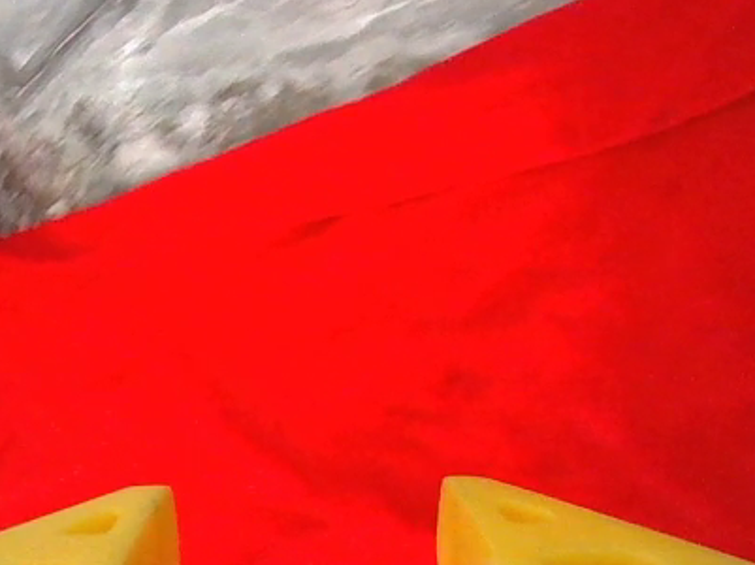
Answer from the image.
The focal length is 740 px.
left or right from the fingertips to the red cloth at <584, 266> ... Right
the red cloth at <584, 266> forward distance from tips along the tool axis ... 0.092 meters
